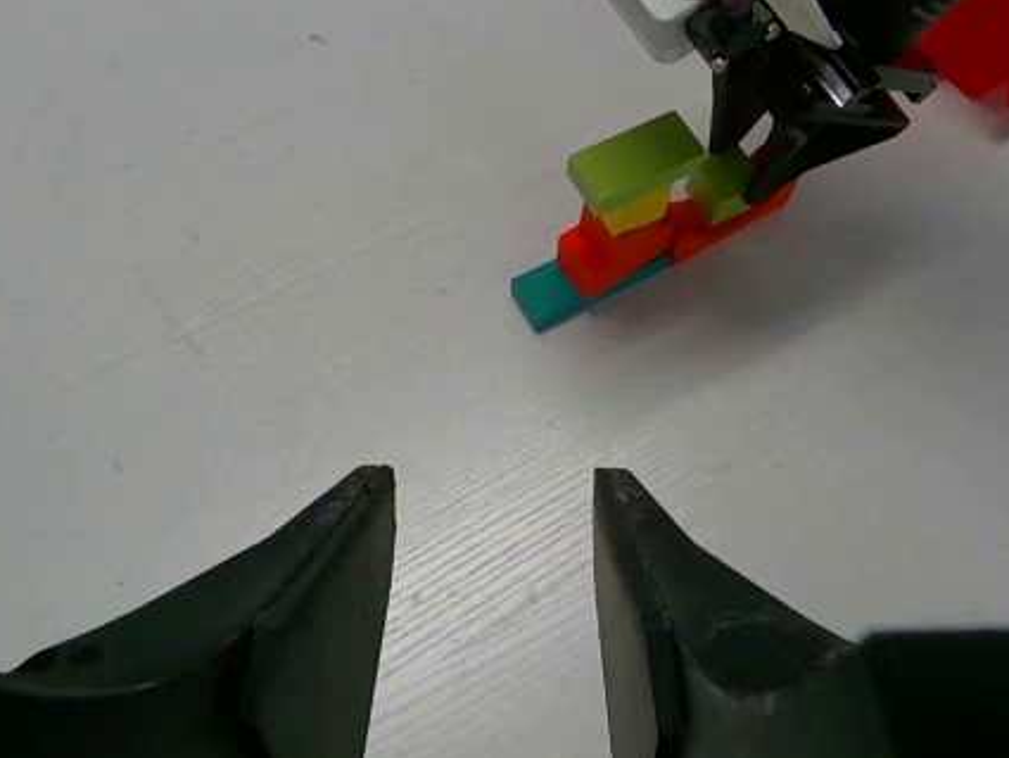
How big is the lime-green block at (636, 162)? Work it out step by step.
Real span ~ 5.2 cm
Endpoints: (577, 189), (694, 137)
Span in the image = sqrt((694 - 577)**2 + (189 - 137)**2) = 128 px
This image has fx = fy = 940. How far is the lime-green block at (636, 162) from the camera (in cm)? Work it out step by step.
Distance = focal length * real span / span in the image = 940 * 5.2 / 128 = 38.2 cm
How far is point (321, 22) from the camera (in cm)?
52.2
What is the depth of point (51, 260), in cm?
45.4
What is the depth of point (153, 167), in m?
0.479
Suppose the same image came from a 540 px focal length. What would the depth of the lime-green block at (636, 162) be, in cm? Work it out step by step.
Distance = focal length * real span / span in the image = 540 * 5.2 / 128 = 21.9 cm
